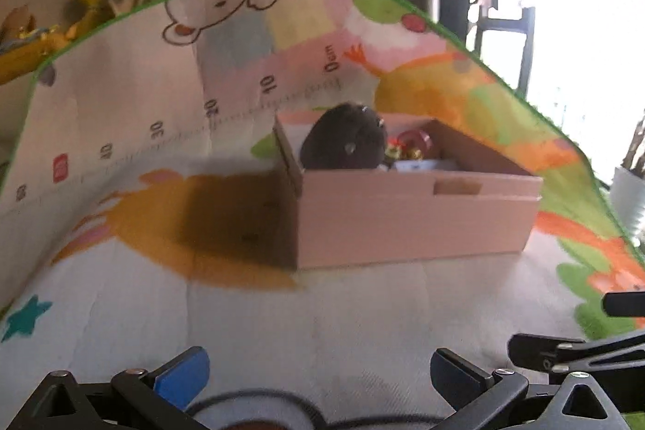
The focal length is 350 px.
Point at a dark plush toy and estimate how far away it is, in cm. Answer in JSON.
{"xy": [349, 137], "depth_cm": 27.8}
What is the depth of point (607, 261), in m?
0.26
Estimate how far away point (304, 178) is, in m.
0.20
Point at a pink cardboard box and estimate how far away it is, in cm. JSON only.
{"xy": [341, 216], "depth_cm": 21.5}
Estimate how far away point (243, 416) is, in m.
0.14
